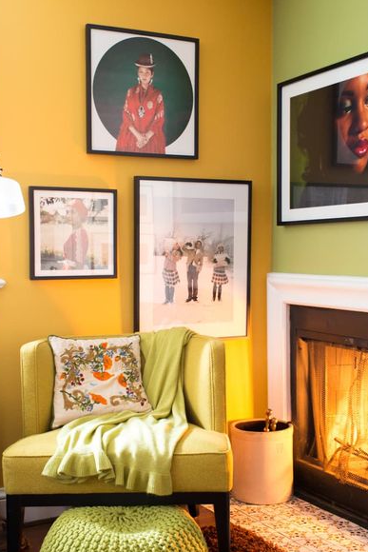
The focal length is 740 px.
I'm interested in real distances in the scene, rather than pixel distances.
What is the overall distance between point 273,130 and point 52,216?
1268 millimetres

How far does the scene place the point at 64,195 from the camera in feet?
10.8

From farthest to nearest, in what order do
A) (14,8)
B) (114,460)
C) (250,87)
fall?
(250,87) > (14,8) > (114,460)

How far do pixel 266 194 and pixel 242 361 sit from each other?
864 millimetres

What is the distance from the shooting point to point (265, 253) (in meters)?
3.83

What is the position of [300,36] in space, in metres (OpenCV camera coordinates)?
(0.56, -1.16, 3.59)

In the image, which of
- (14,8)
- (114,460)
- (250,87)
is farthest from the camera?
(250,87)

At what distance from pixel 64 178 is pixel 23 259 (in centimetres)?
41

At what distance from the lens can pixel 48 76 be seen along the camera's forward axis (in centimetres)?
327

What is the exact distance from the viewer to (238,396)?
12.4 feet

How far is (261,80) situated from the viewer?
3.80 m

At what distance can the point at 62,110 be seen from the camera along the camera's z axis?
10.8 ft

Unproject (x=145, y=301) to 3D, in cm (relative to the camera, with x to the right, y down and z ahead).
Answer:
(-18, 12, 350)

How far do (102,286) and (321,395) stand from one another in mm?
1161

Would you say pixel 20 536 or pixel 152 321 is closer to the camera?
pixel 20 536

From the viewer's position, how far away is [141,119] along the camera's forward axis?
3.46 metres

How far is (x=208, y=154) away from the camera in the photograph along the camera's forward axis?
3660 mm

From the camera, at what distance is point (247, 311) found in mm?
3752

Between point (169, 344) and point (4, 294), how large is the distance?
29.6 inches

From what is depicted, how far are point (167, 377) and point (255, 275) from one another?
0.91 meters

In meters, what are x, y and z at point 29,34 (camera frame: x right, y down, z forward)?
(-0.67, -1.05, 3.22)

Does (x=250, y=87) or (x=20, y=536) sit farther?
(x=250, y=87)

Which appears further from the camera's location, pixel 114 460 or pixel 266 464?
pixel 266 464
